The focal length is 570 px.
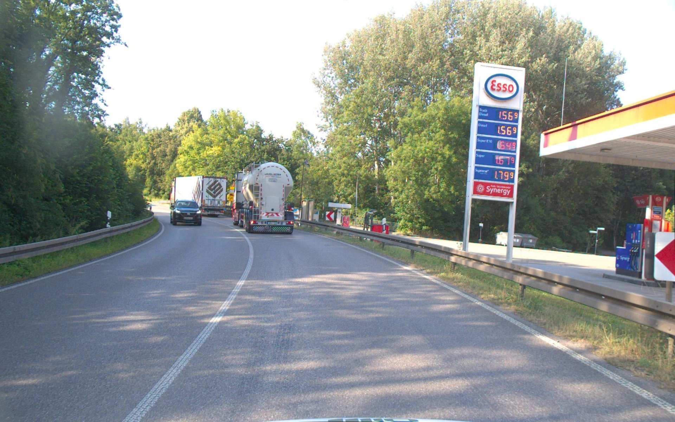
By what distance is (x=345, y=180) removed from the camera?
68.6 metres

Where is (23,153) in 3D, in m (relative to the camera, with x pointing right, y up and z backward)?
(-8.77, 1.41, -15.56)

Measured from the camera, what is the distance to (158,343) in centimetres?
642

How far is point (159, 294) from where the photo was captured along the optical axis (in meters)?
10.1

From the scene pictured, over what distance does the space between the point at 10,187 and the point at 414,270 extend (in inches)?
471

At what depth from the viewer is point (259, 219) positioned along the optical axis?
101ft

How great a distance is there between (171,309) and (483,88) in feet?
47.6

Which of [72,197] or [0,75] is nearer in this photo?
[0,75]

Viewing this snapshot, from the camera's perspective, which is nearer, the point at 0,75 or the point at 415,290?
the point at 415,290

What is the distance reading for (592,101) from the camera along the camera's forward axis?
79024 millimetres

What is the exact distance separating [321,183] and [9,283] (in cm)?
4920

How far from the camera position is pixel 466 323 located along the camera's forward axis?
776cm

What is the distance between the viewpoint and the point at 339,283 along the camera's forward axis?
37.9 feet

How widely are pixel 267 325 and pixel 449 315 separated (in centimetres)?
273

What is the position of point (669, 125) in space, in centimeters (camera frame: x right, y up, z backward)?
(919, 219, -1596)

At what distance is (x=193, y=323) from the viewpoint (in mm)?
7556

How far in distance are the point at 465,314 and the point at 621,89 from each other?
3203 inches

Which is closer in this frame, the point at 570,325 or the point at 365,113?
the point at 570,325

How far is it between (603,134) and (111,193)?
1877 centimetres

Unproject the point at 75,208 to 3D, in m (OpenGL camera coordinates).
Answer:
(-9.55, -0.02, -20.28)

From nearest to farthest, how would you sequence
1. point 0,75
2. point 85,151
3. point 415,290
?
1. point 415,290
2. point 0,75
3. point 85,151

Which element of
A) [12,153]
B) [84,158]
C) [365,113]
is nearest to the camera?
[12,153]

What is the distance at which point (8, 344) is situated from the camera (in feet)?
20.5
